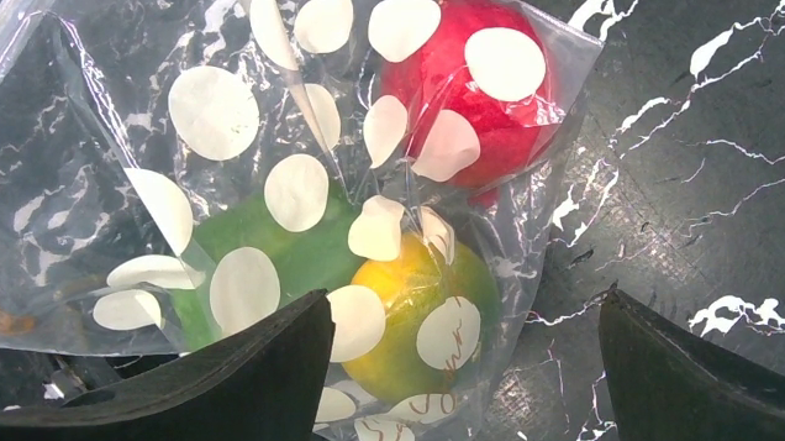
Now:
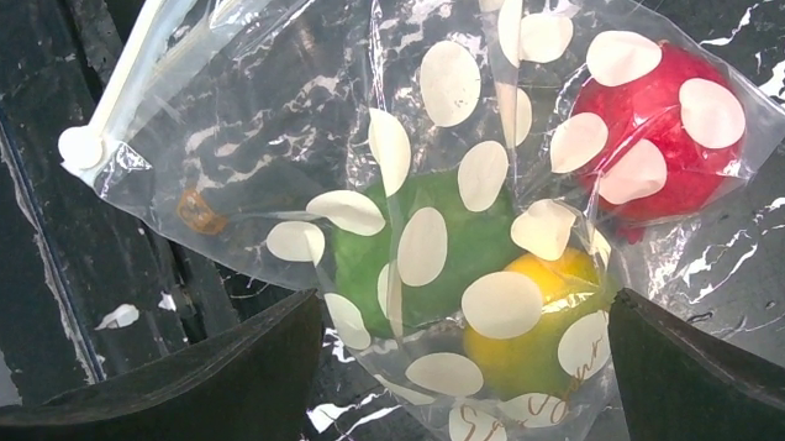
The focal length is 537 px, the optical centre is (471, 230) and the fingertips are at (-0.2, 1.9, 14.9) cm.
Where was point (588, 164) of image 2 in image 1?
[395, 153]
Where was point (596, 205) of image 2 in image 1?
[422, 189]
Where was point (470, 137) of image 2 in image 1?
[266, 159]
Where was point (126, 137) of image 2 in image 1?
out of view
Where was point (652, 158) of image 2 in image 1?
[459, 127]
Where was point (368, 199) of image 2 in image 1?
[171, 258]
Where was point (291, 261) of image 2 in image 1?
[134, 328]
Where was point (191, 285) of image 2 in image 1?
[77, 365]
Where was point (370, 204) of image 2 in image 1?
[175, 262]
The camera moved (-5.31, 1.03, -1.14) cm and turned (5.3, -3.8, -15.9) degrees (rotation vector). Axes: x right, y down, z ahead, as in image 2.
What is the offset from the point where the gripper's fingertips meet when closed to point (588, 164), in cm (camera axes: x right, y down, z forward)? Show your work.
Match in image 1: (395, 153)
Lens distortion: small
Without the rotation = (395, 153) rotated by (-5.3, 3.8, 15.9) degrees = (448, 190)
Parallax in x = 448 − 588 = -140 px
Pixels from centre = 448 − 471 = -23 px
Depth = (focal length × move right − pixels from centre × move ahead) / parallax = (537 × (-5.31) − (-23) × (-1.14)) / (-140) = (-2851.47 − 26.22) / (-140) = -2877.69 / (-140) = 20.6 cm
Right of the camera = (x − centre x) × depth / focal length = (588 − 471) × 20.6 / 537 = 4.5 cm
Down from the camera = (y − centre y) × depth / focal length = (164 − 230) × 20.6 / 537 = -2.5 cm
From the fingertips = (right, down, depth) − fingertips = (4.5, -2.5, 20.6) − (-0.2, 1.9, 14.9) = (4.7, -4.4, 5.7) cm
Would the fingertips close on that exact spot? no
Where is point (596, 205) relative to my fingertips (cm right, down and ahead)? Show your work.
Match in image 1: (422, 189)
Lens distortion: small
Without the rotation = (422, 189) rotated by (-5.3, 3.8, 15.9) degrees = (464, 231)
Parallax in x = 464 − 596 = -132 px
Pixels from centre = 464 − 471 = -7 px
Depth = (focal length × move right − pixels from centre × move ahead) / parallax = (537 × (-5.31) − (-7) × (-1.14)) / (-132) = (-2851.47 − 7.98) / (-132) = -2859.45 / (-132) = 21.7 cm
Right of the camera = (x − centre x) × depth / focal length = (596 − 471) × 21.7 / 537 = 5.1 cm
Down from the camera = (y − centre y) × depth / focal length = (205 − 230) × 21.7 / 537 = -1.0 cm
From the fingertips = (right, down, depth) − fingertips = (5.1, -1.0, 21.7) − (-0.2, 1.9, 14.9) = (5.3, -2.9, 6.8) cm
Would the fingertips close on that exact spot? no
